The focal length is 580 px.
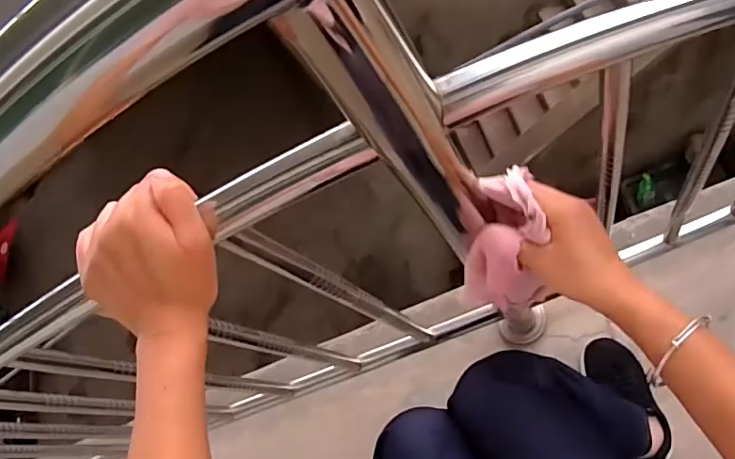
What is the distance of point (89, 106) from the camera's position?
0.675 ft

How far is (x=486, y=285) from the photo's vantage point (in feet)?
1.61

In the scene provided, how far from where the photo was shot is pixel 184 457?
0.29 metres

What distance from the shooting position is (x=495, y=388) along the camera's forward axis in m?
0.58

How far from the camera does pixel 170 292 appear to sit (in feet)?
1.08

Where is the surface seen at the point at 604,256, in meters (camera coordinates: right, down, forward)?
(0.180, 0.016, 0.416)

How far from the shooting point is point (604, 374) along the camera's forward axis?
89.1 centimetres

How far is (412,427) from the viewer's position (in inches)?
23.77

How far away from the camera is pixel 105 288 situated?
340mm

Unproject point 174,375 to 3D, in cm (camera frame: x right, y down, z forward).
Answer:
(-11.3, 8.3, 31.8)

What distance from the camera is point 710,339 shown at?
357mm
